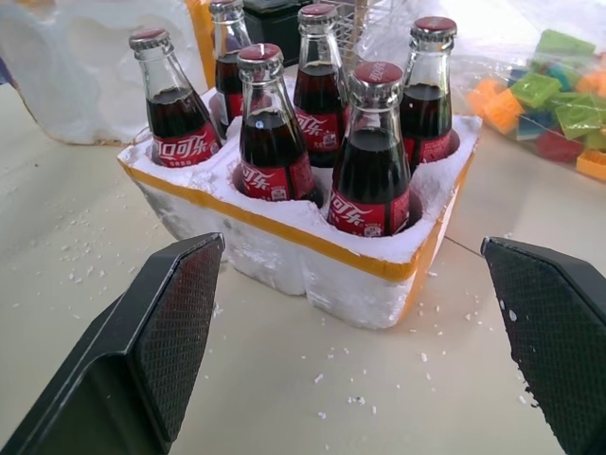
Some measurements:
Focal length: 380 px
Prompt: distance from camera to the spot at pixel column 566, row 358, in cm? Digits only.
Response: 6.8

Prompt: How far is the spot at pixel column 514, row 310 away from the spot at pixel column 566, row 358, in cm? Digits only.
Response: 1.9

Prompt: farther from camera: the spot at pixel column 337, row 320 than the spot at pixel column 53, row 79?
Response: no

